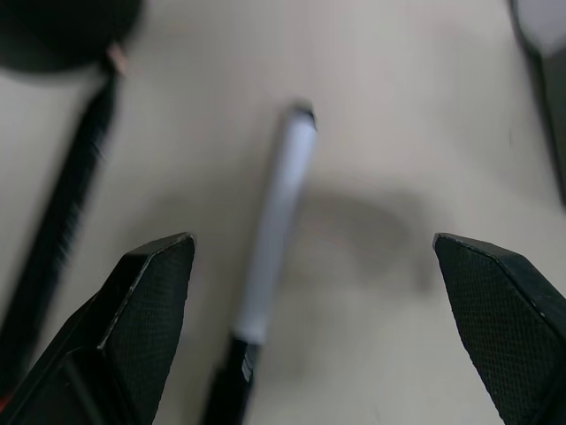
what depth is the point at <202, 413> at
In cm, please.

Roughly 9.6 centimeters.

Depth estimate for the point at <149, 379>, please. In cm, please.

Roughly 6.9 centimeters.

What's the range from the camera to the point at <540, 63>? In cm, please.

Roughly 13.2 centimeters.

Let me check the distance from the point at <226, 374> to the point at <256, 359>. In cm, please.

Roughly 0.9 centimeters.

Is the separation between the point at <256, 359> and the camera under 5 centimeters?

No.

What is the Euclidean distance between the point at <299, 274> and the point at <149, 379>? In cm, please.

Roughly 5.2 centimeters.

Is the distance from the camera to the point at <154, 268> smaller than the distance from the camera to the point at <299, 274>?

Yes.

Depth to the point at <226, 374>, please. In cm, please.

Roughly 9.9 centimeters.

